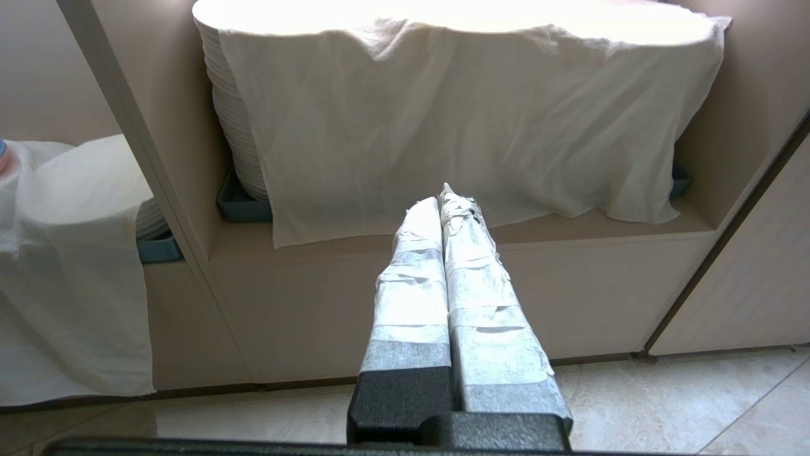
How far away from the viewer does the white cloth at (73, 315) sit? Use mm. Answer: 618 millimeters.
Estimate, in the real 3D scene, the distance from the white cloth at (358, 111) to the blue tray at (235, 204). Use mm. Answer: 253 millimeters.
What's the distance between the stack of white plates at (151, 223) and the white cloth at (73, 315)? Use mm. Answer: 197 millimeters.
